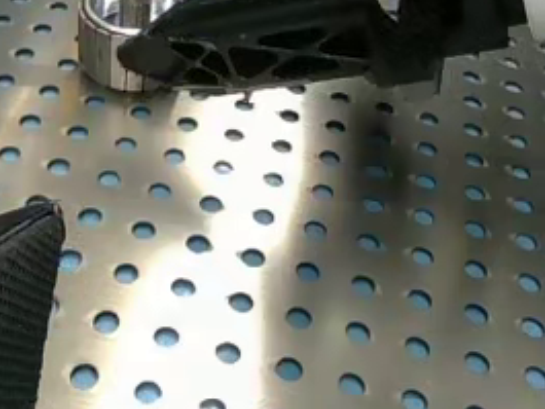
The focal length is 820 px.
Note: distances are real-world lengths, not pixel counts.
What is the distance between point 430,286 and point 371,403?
39 millimetres

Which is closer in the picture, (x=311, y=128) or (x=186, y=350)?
(x=186, y=350)

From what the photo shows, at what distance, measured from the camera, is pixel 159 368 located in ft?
0.617

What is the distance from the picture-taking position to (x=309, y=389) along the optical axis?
0.626 ft

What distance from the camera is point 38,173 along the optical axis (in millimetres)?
222

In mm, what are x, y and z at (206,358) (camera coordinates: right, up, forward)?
(-15, -35, 192)

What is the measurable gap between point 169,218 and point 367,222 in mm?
54

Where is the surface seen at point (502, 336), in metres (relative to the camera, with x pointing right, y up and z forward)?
(0.057, -0.032, 0.208)

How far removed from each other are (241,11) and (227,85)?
2.7cm

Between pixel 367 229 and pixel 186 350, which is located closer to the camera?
pixel 186 350

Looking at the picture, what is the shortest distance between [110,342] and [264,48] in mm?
85

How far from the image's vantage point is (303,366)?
0.637 feet

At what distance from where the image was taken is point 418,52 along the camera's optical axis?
20.1cm

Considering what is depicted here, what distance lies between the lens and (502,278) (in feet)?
0.724

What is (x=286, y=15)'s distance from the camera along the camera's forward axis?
0.667 ft

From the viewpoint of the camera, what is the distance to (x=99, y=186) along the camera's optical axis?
22.1 centimetres

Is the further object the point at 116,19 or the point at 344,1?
the point at 116,19

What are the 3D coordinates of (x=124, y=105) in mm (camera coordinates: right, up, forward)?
(-45, 30, 243)

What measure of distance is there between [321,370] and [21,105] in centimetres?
11.8

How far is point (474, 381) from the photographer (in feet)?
0.649

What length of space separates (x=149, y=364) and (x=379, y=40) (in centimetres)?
9.6
